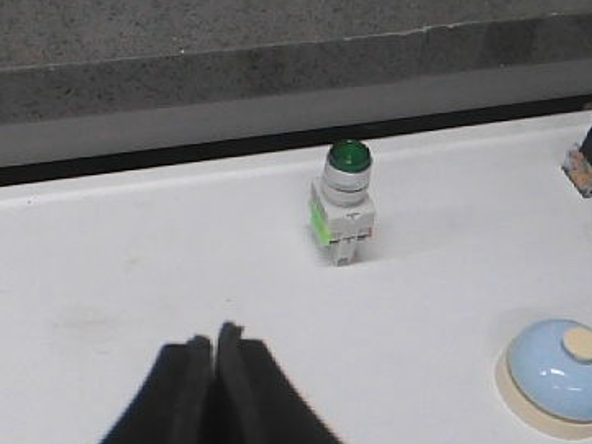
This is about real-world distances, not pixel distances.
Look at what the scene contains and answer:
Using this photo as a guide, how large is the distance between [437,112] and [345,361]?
240 millimetres

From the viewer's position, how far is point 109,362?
44.0cm

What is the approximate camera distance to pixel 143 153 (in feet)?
1.84

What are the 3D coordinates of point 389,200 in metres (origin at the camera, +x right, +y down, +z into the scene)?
(0.063, -0.015, 0.557)

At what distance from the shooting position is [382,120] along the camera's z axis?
0.61 metres

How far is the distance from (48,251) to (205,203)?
109 millimetres

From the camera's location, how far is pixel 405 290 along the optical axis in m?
0.50

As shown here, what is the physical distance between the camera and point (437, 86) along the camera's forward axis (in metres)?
0.60

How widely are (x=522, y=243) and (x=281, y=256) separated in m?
0.16

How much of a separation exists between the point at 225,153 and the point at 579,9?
0.854ft

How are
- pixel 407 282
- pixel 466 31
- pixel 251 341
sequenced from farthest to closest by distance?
pixel 466 31, pixel 407 282, pixel 251 341

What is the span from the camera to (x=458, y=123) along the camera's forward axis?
0.64m

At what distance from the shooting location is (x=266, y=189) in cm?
55.3

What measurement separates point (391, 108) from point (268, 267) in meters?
0.17

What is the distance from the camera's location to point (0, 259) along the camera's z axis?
0.48 metres

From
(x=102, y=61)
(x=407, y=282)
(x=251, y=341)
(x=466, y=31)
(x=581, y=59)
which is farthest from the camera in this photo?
(x=581, y=59)

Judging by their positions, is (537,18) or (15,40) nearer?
(15,40)

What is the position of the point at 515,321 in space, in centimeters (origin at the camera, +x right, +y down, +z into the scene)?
(12.9, 5.9, 49.5)

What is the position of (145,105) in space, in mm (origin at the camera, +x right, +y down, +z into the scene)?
(-96, -75, 507)

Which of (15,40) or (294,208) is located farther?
(294,208)

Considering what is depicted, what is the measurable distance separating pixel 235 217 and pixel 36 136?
0.14 meters

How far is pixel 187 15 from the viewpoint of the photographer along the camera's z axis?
52.1cm

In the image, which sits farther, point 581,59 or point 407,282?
point 581,59
